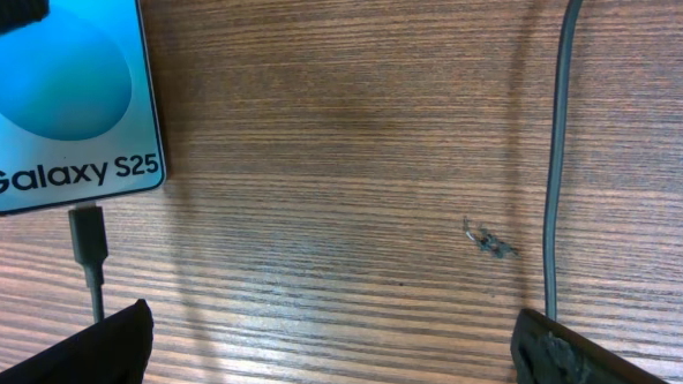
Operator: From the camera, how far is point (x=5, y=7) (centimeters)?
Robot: 12.2 centimeters.
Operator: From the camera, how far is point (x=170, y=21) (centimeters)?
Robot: 16.5 centimeters.
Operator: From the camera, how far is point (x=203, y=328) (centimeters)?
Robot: 19.0 centimeters.
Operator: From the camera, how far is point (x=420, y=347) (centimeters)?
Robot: 16.7 centimeters.
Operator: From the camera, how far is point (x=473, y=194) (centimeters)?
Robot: 15.2 centimeters.
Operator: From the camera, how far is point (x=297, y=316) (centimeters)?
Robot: 17.8 centimeters.
